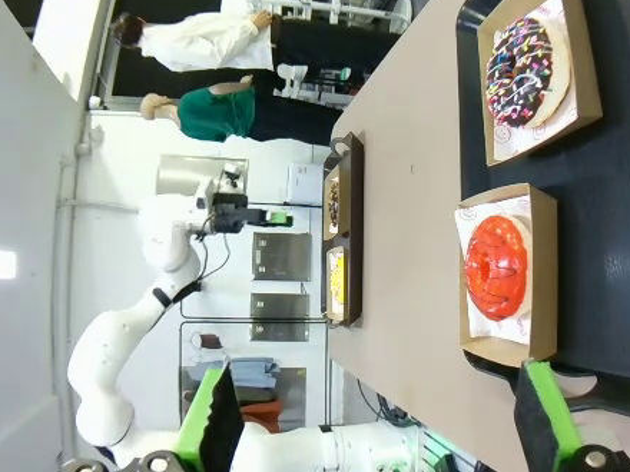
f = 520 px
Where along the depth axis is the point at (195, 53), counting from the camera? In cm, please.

I'd estimate 246.1 centimetres.

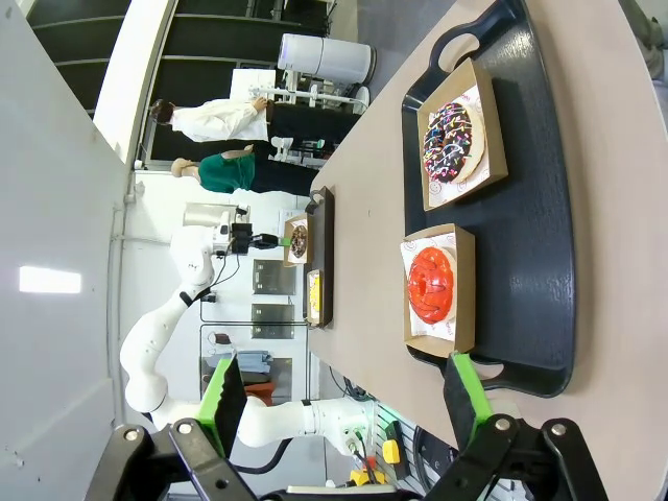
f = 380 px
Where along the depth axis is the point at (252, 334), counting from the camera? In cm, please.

I'd estimate 443.2 centimetres.

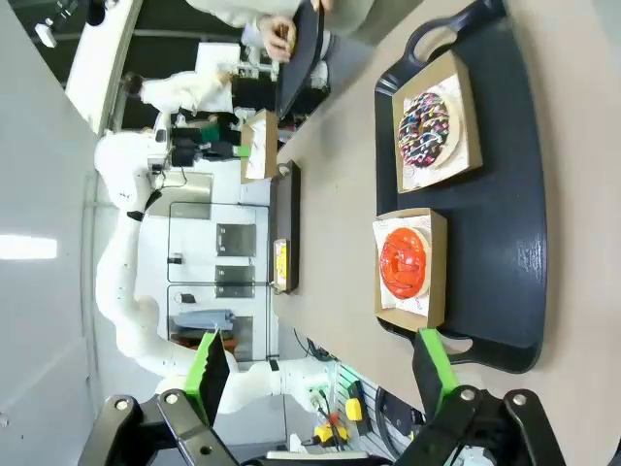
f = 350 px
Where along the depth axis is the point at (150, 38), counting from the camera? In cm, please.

I'd estimate 414.9 centimetres.

